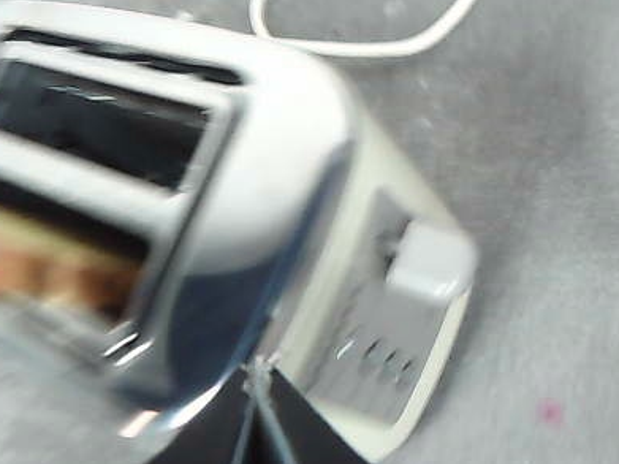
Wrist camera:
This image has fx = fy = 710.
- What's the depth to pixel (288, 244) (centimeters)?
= 24
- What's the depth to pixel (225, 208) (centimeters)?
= 25
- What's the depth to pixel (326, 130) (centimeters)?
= 24
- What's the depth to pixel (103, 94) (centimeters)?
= 31
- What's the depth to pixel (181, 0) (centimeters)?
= 57
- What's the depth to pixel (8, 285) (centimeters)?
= 23
